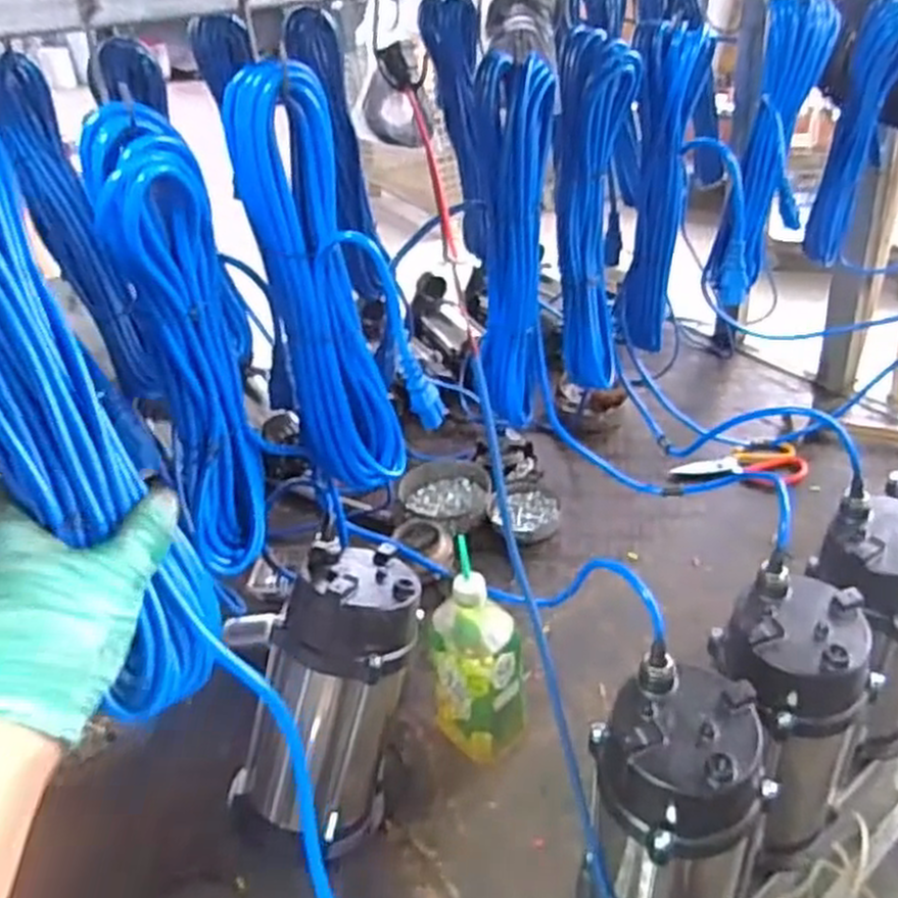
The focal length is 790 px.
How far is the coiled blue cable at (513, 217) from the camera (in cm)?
74.8
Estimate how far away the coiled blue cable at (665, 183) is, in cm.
84.6
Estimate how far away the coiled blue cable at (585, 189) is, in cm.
77.1
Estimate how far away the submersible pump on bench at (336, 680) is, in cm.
75.3
